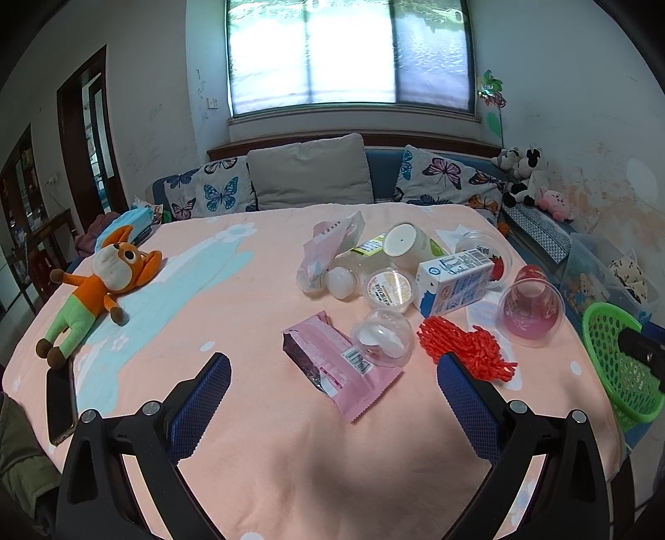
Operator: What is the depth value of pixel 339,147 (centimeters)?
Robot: Approximately 111 centimeters.
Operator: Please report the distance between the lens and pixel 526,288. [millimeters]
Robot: Approximately 244 millimeters.
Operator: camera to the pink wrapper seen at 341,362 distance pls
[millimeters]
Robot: Approximately 235 millimeters.
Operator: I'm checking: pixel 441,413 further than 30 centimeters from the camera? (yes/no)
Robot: No.
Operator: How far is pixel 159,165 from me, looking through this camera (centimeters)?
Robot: Approximately 133 centimeters.
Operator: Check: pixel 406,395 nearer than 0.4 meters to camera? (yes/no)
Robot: Yes.
